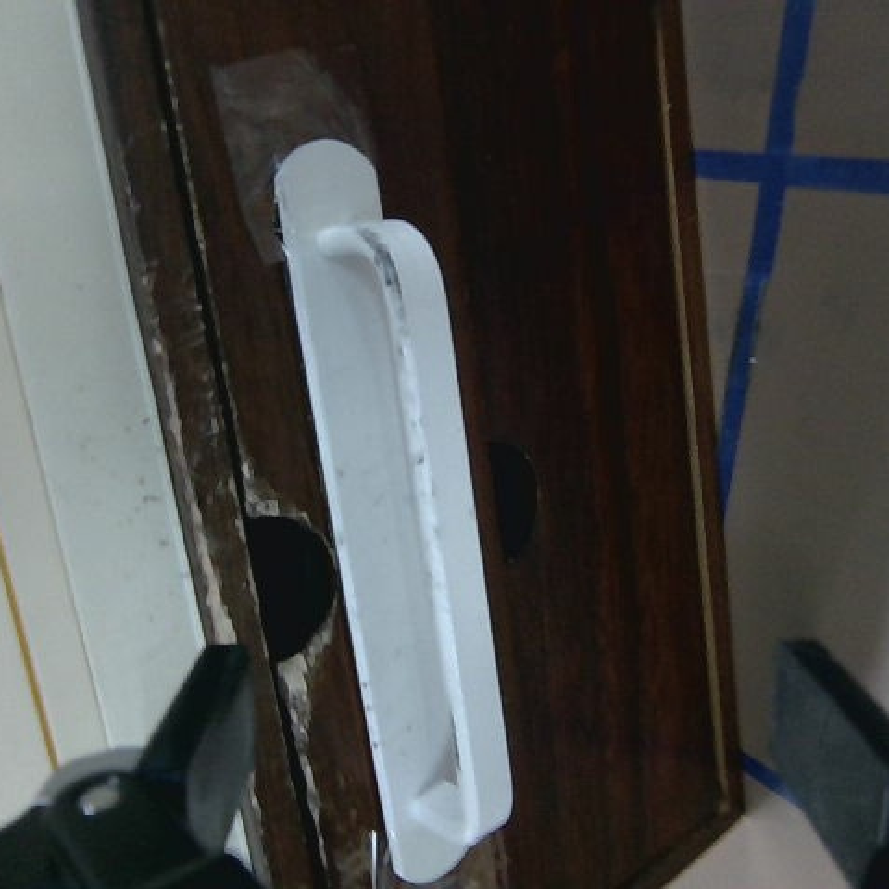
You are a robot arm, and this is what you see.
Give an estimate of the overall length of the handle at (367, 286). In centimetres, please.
18.5 centimetres

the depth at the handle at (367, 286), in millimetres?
215 millimetres

